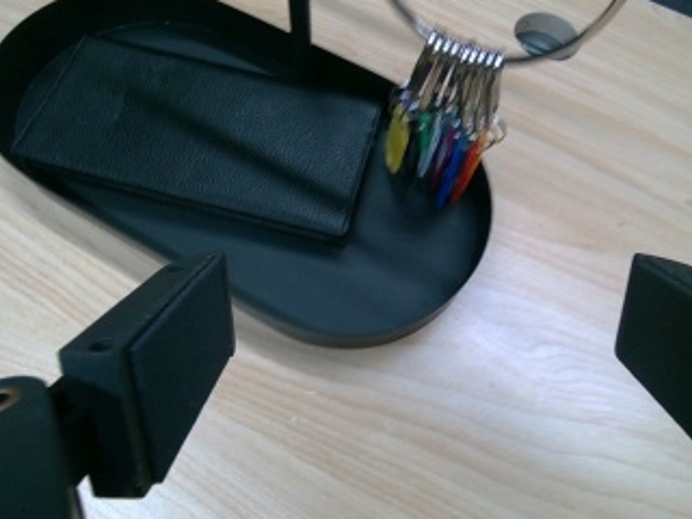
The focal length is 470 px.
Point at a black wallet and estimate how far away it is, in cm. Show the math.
Position in the image: (213, 137)
Opposite edges: (45, 96), (362, 173)
Apparent span = √((362 - 45)² + (173 - 96)²) = 326 px
Real span ≈ 18.3 cm
Distance from the camera = focal length · real span / apparent span = 470 · 18.3 / 326 = 26.4 cm
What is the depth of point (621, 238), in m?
0.284
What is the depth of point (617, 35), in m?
0.354
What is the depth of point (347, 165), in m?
0.263
